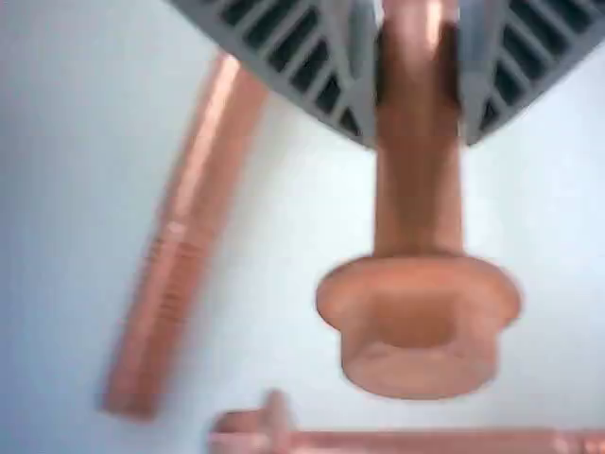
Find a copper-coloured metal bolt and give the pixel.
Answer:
[417, 322]

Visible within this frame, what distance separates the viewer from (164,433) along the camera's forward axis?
21.6 cm

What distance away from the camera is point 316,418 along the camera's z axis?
21.3 centimetres
